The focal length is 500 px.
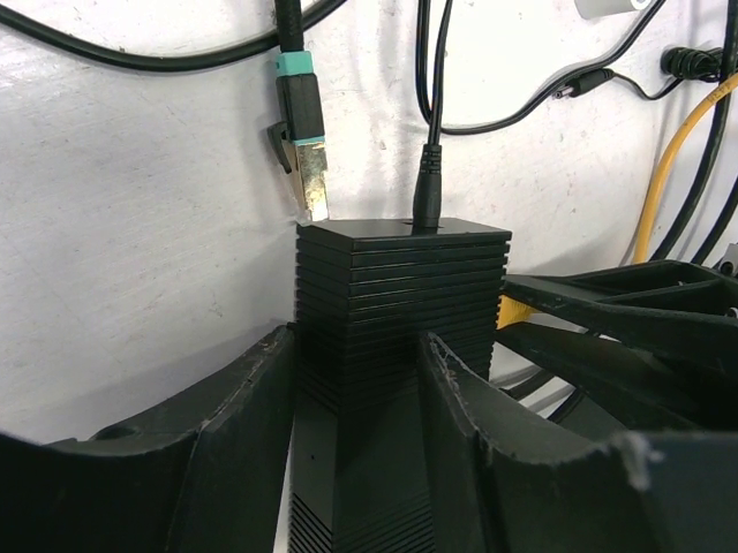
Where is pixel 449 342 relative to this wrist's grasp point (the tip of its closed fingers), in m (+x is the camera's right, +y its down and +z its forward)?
(0.029, 0.002, 0.011)

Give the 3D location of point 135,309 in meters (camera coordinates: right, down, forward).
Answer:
(-0.058, 0.008, 0.124)

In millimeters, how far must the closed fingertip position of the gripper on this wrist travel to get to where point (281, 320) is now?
23

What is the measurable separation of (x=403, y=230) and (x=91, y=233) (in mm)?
80

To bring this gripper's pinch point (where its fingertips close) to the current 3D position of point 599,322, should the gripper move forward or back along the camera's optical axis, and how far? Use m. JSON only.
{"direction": "forward", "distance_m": 0.022}

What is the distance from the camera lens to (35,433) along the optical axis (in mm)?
116

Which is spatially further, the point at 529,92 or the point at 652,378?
the point at 529,92

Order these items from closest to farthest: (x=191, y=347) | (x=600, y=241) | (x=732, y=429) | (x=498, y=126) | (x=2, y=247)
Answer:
(x=2, y=247), (x=191, y=347), (x=732, y=429), (x=498, y=126), (x=600, y=241)

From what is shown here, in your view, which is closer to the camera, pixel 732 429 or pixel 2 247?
pixel 2 247

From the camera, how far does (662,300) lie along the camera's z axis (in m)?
0.180

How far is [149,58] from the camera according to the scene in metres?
0.111

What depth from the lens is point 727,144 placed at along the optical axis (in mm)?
330

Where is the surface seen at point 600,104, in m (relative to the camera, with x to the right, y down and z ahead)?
(0.106, -0.079, 0.228)

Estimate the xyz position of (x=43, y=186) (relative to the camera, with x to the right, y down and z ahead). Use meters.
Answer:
(-0.070, -0.019, 0.107)

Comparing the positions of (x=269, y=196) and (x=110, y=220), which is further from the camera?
(x=269, y=196)

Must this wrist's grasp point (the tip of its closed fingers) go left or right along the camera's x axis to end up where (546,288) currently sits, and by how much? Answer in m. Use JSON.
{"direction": "right", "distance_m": 0.069}

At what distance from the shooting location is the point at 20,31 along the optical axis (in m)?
0.099

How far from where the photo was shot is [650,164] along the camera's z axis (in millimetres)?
271

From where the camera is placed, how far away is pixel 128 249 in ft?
0.395

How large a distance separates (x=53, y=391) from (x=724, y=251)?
1.417ft

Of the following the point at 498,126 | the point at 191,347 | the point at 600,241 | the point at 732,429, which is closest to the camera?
the point at 191,347

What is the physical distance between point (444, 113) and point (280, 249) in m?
0.075

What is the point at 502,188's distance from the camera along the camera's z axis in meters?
0.199

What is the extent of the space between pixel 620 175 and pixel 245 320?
0.682ft

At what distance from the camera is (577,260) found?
0.245 m

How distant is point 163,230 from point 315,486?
0.088 meters

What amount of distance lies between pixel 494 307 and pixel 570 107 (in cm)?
10.5
